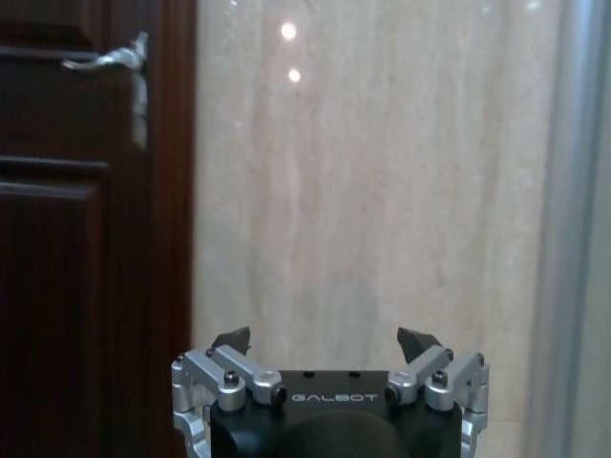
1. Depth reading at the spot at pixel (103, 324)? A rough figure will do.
That's 54 centimeters.
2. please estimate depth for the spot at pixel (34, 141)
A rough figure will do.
It's about 52 centimeters away.
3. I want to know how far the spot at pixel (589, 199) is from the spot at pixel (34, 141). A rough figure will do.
Roughly 84 centimeters.
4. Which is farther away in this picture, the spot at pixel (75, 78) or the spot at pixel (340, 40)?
The spot at pixel (75, 78) lies farther out.
